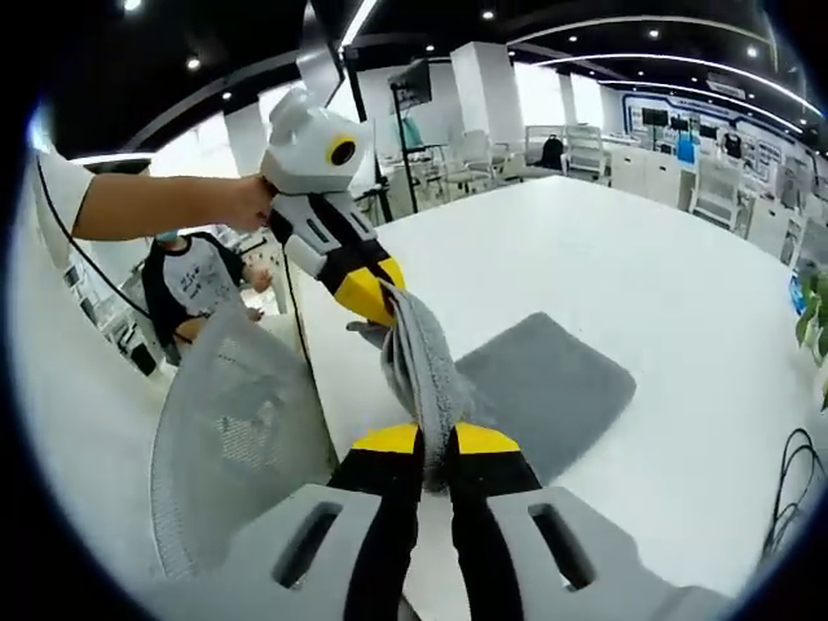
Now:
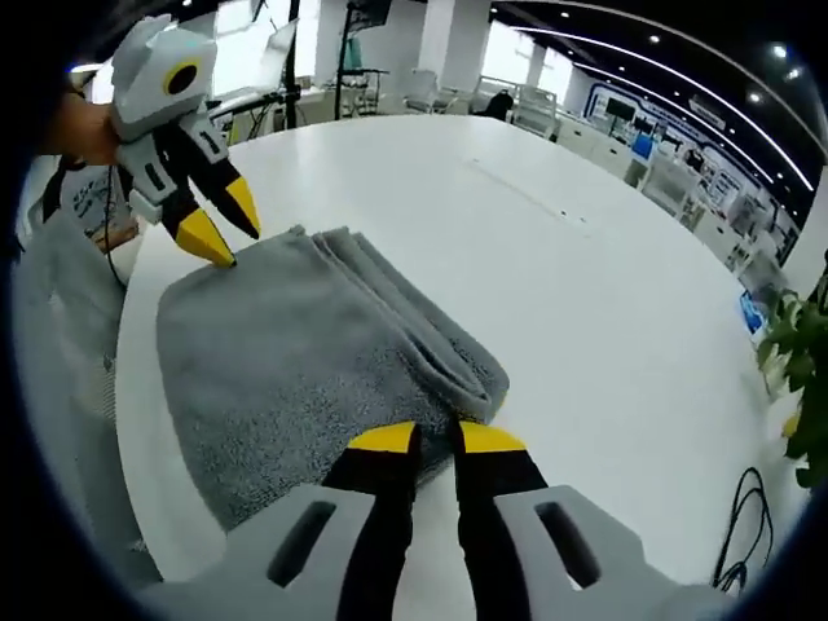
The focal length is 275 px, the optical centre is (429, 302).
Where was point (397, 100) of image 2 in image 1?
[459, 164]
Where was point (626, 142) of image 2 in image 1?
[671, 149]
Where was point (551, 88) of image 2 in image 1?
[590, 118]
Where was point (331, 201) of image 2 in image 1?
[478, 293]
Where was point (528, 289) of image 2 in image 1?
[621, 336]
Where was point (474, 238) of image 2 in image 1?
[582, 307]
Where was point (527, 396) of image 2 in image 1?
[629, 398]
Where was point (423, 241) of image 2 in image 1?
[553, 316]
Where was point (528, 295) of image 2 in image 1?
[622, 340]
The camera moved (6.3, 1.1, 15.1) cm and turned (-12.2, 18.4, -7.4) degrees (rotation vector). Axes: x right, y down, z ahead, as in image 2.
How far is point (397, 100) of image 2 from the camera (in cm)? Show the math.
Same point in image 1: (459, 164)
Lens distortion: too large to triangulate
Depth by eye ≈ 266.5 cm
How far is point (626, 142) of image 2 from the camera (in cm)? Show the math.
Same point in image 1: (671, 149)
Lens distortion: too large to triangulate
Depth by eye ≈ 372.6 cm
